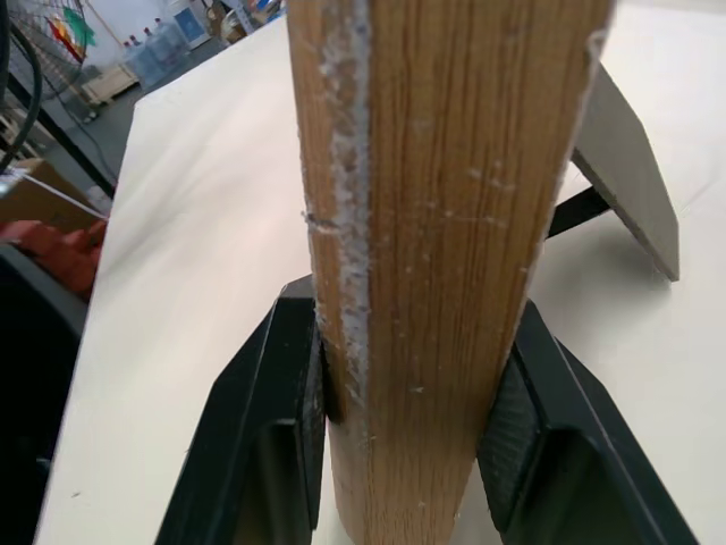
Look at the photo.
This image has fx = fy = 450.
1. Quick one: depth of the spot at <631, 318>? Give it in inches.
5.5 in
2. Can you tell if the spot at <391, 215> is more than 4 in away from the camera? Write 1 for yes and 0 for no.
0
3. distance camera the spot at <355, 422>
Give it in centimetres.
6.9 cm
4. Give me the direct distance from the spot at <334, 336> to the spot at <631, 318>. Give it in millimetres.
120 mm
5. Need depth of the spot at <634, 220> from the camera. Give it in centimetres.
11.1 cm
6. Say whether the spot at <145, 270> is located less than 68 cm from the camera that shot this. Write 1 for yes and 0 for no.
1
